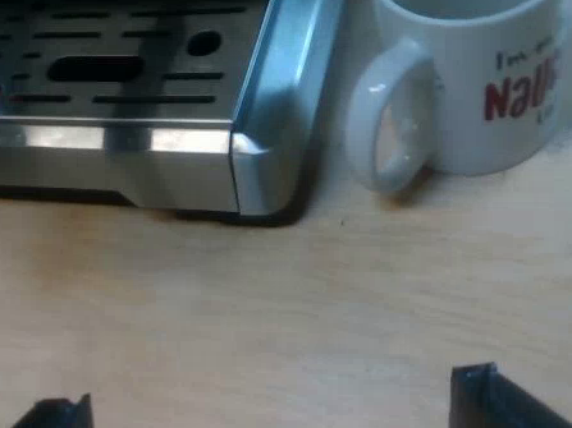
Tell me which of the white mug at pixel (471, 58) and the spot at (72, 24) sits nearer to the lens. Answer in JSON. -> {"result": "white mug at pixel (471, 58)"}
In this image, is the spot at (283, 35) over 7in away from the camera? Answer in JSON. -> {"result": true}
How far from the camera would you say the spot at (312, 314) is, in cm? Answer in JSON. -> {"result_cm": 36.7}
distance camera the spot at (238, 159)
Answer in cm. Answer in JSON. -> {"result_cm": 36.8}
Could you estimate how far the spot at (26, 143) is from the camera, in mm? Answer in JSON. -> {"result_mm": 398}
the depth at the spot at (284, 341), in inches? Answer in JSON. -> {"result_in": 14.2}
